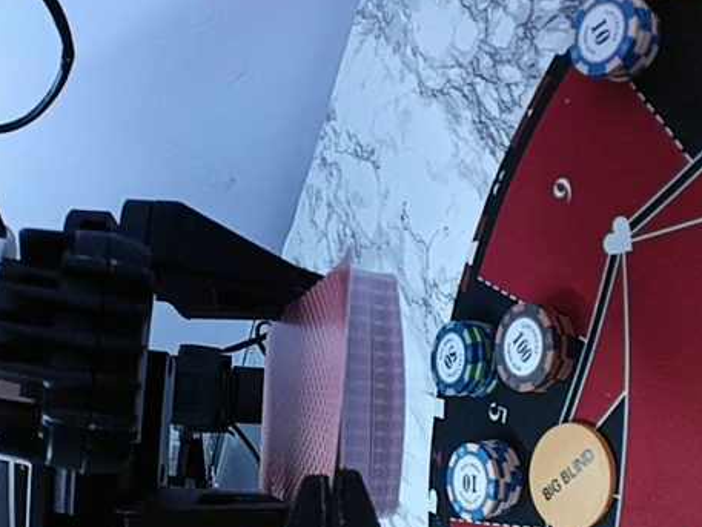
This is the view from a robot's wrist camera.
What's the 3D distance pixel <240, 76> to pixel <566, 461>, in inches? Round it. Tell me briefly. distance from pixel <240, 76> to pixel <566, 461> is roughly 21 inches
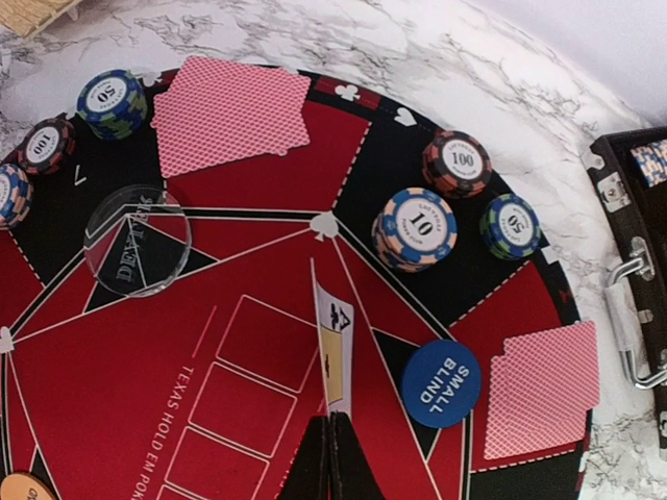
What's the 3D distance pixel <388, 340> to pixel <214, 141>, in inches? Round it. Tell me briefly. distance from pixel <388, 340> to pixel <214, 141> is roughly 6 inches
